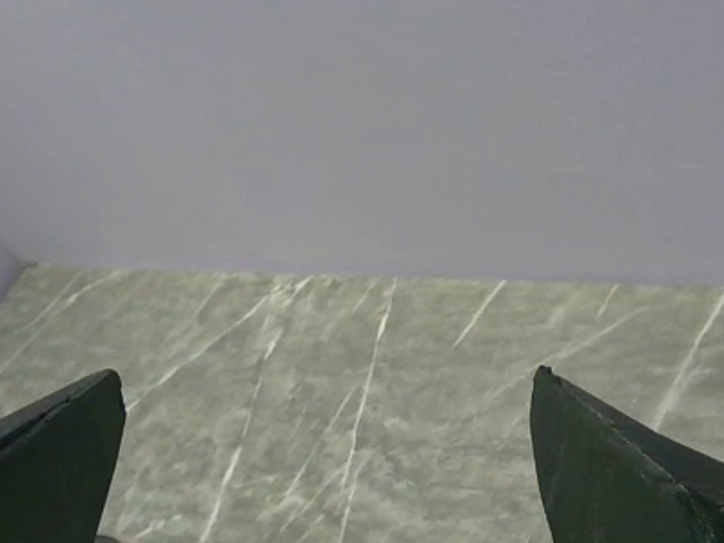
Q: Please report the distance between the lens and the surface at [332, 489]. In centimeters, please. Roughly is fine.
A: Approximately 47 cm.
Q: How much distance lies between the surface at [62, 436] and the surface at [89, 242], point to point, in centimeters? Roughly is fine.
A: Approximately 70 cm.
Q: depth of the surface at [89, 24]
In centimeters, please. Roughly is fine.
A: Approximately 50 cm.
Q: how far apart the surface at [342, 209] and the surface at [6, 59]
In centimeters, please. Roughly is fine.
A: Approximately 30 cm.
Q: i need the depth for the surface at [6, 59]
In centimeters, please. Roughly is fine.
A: Approximately 57 cm.
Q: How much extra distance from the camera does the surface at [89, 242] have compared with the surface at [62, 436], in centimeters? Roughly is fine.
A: Approximately 65 cm.
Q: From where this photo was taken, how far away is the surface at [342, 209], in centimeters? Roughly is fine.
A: Approximately 55 cm.
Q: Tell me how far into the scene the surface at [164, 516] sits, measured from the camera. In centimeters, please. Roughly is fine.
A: Approximately 52 cm.
